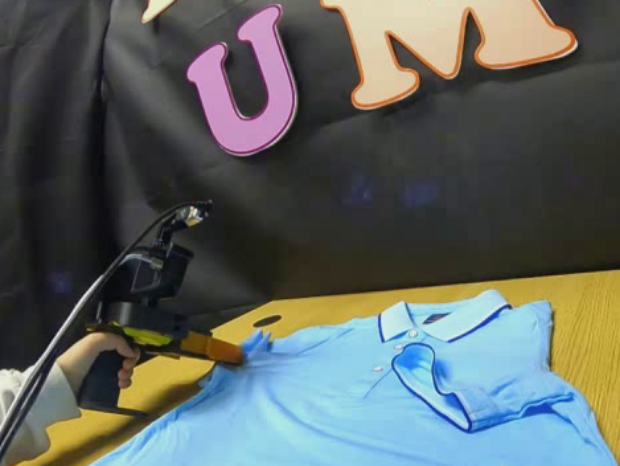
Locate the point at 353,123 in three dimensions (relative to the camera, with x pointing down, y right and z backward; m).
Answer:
(-0.207, 0.065, -0.683)

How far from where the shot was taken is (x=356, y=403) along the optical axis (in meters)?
0.330

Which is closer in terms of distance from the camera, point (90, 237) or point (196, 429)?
point (196, 429)

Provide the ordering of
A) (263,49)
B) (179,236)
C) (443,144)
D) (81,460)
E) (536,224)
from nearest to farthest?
(81,460) → (536,224) → (443,144) → (263,49) → (179,236)

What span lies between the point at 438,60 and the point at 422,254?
1.174 ft

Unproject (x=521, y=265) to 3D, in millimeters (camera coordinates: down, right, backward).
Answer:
(48, 315, -578)

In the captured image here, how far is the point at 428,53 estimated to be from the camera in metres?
0.583

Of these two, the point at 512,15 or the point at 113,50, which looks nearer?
the point at 512,15

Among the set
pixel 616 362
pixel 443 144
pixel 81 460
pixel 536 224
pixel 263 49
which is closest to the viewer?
pixel 616 362

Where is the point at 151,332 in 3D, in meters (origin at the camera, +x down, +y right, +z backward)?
(0.110, -0.171, -0.415)

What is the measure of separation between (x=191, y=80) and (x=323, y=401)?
2.651ft

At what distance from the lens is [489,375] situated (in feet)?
0.985

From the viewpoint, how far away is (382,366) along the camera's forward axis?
0.392 meters

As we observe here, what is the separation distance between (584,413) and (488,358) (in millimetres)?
143

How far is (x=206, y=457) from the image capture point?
0.985 ft

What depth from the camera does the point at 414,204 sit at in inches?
25.95

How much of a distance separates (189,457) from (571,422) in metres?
0.303

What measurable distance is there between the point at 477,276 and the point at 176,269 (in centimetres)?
45.0

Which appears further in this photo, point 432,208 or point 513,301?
point 432,208

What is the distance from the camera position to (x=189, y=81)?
869mm

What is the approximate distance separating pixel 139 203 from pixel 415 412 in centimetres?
95.5

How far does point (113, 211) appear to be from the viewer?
3.501 feet

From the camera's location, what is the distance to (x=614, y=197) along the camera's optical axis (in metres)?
0.470
